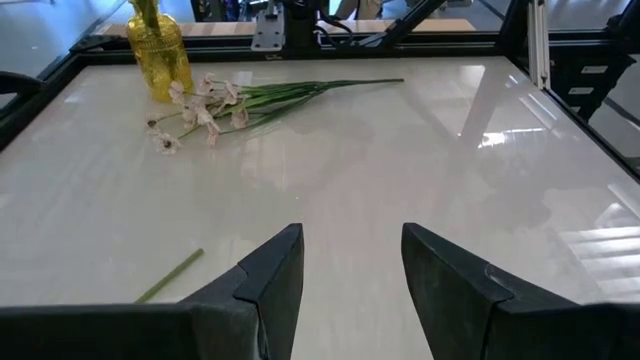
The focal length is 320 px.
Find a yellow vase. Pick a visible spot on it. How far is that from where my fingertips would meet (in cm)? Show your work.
Where the fingertips would meet: at (353, 239), depth ≈ 11.0 cm
Yellow vase: at (154, 34), depth ≈ 40.7 cm
Ahead = object depth - fingertip depth = 40.7 - 11.0 = 29.7 cm
Right of the fingertips ≈ -22.4 cm
Down from the fingertips ≈ -20.7 cm
Distance = sqrt(ahead^2 + right^2 + down^2) = sqrt(29.7^2 + (-22.4)^2 + (-20.7)^2) = 42.6 cm
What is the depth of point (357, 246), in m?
0.293
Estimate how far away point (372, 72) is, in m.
0.526
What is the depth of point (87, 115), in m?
0.429
